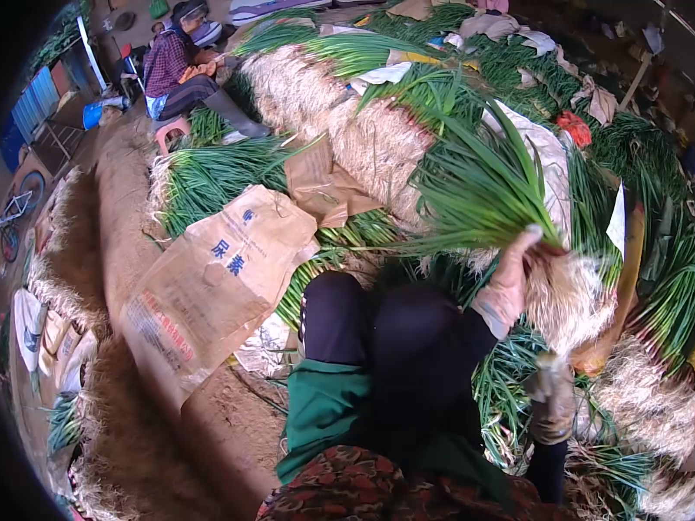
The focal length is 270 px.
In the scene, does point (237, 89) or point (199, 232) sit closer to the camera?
point (199, 232)

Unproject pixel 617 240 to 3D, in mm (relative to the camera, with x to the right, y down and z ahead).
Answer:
(722, -56, 439)

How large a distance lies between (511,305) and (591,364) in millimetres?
494

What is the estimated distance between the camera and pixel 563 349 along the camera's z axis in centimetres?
26.2

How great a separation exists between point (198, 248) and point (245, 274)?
0.879ft

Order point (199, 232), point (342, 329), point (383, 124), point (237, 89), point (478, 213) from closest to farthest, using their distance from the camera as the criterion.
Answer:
1. point (478, 213)
2. point (342, 329)
3. point (383, 124)
4. point (199, 232)
5. point (237, 89)

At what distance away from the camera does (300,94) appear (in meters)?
0.924

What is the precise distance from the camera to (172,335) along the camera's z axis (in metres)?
0.759

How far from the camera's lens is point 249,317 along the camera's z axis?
848 mm

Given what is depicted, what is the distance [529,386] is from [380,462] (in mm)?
255

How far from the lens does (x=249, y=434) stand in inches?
25.39

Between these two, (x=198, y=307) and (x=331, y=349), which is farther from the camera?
(x=198, y=307)

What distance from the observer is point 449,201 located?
0.475m

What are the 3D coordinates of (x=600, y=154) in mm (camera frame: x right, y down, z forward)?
(1833, -812, 1177)

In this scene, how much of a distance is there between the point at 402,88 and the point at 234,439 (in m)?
1.186

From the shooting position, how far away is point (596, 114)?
3.571ft

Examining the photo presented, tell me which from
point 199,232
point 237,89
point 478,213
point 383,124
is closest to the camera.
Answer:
point 478,213

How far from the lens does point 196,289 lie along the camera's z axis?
89.6cm

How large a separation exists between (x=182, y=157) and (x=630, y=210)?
2.001m

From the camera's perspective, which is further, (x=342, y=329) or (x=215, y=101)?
(x=215, y=101)

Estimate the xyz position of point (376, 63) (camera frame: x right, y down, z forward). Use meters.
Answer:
(0.091, -0.815, 0.878)

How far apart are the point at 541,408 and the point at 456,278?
0.434m

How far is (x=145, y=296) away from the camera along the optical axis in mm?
819
